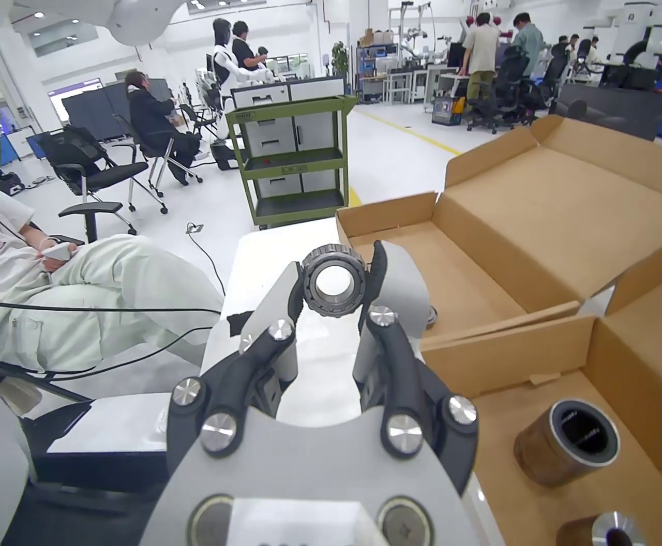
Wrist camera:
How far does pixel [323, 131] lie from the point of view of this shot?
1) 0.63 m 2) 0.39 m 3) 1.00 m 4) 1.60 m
4)
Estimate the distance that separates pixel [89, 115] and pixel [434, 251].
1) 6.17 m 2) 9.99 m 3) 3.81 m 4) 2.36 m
1)
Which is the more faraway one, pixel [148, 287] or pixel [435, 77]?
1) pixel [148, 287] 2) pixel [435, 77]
2)
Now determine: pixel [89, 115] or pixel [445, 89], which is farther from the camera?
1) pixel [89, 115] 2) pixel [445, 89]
1)
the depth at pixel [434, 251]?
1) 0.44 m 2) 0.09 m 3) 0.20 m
1)
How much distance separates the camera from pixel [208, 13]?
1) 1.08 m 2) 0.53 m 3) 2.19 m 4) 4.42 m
4)
